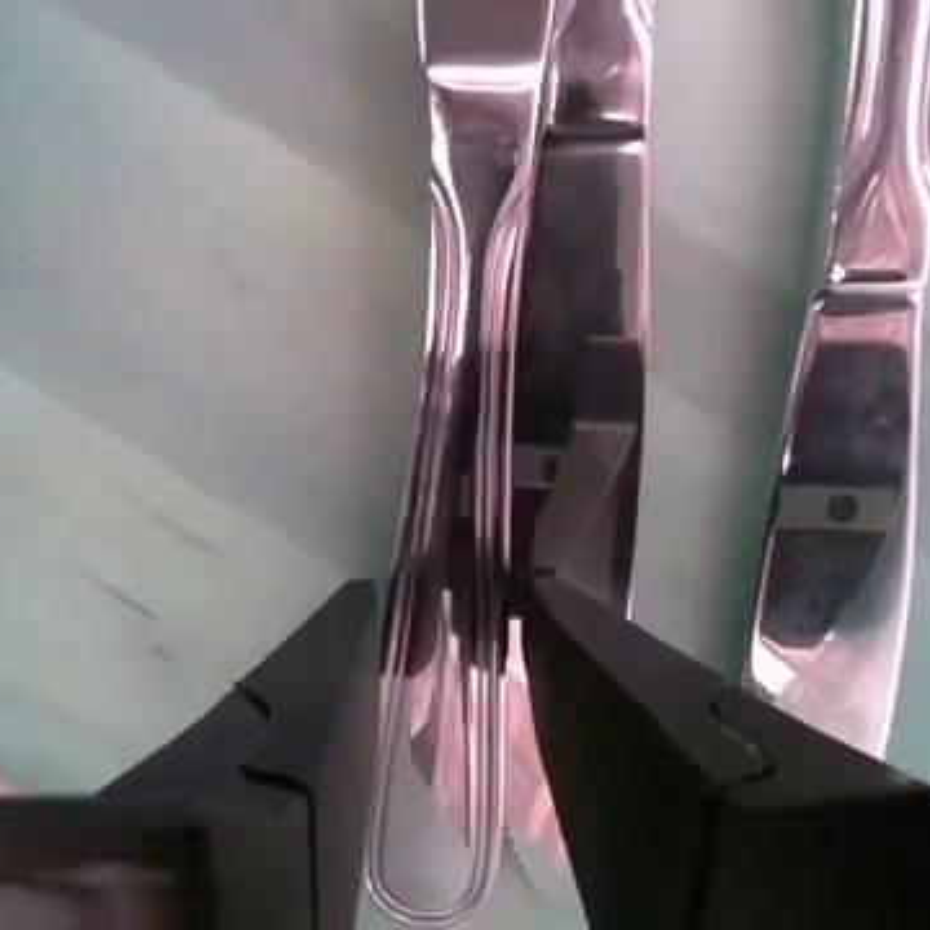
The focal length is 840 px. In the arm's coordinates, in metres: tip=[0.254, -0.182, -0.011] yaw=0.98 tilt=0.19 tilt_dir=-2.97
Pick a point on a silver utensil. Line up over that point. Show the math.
Silver utensil: at (838, 569)
Where the gripper would land: (472, 606)
Gap right in the picture ≈ 0.042 m
Gap up in the picture ≈ 0.009 m
Picture right, in the arm's axes = (cos(yaw), sin(yaw)) = (cos(0.98), sin(0.98)) = (0.557, 0.830)
Picture up, in the arm's axes = (-sin(yaw), cos(yaw)) = (-0.830, 0.557)
Move = gap right × picture right + gap up × picture up = 0.042 × (0.557, 0.830) + 0.009 × (-0.830, 0.557) = (0.016, 0.040) m
Target = tip + move = (0.254, -0.182) + (0.016, 0.040) = (0.270, -0.142) m
Length of the move = √(0.016² + 0.040²) = 0.043 m
Lined up already (within 0.02 m)? 0.043 ≥ 0.02, so no
